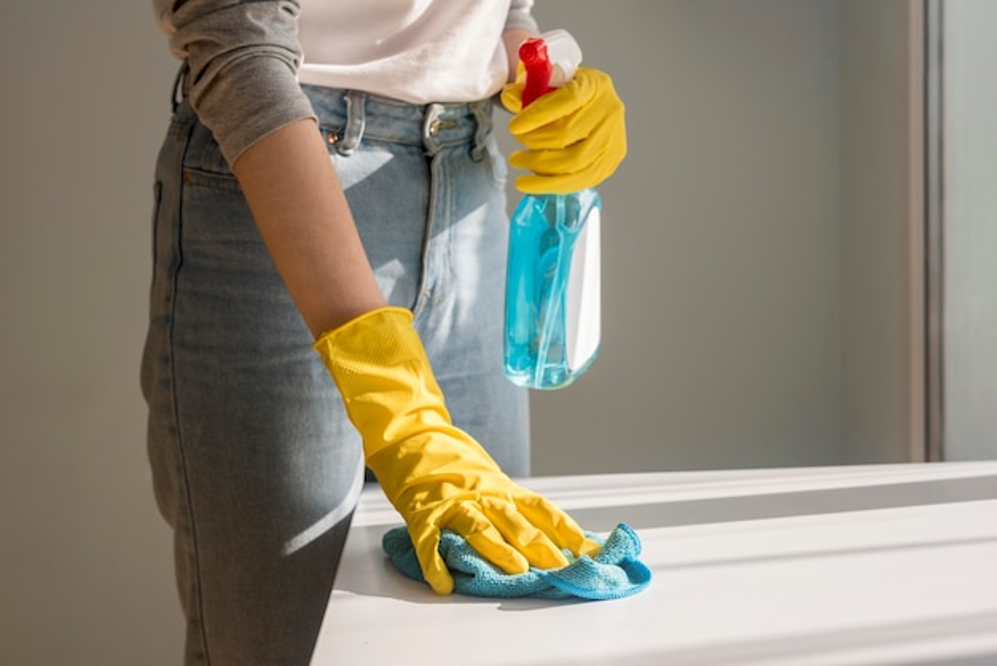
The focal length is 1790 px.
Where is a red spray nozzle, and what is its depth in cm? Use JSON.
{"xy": [548, 62], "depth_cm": 157.0}
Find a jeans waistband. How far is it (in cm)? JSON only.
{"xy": [386, 120], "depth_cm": 155.4}
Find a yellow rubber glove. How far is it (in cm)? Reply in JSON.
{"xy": [437, 454], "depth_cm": 133.2}
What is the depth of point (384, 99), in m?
1.550
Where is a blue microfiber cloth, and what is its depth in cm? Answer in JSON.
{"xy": [534, 583], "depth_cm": 119.6}
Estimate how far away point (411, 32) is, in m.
1.587
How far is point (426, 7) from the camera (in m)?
1.599
